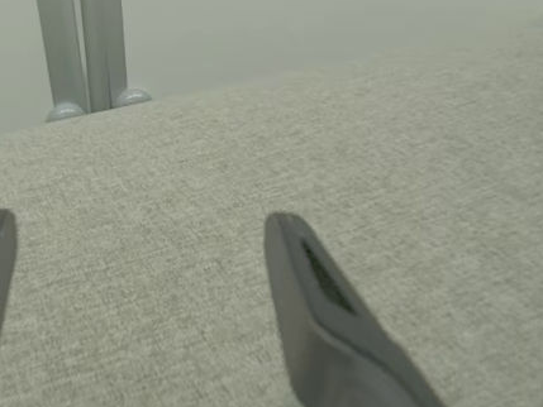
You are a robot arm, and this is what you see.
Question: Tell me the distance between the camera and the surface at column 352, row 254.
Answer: Approximately 7.1 in

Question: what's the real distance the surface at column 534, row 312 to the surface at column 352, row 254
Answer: Approximately 1.7 in

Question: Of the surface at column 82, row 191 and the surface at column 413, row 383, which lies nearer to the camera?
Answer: The surface at column 413, row 383

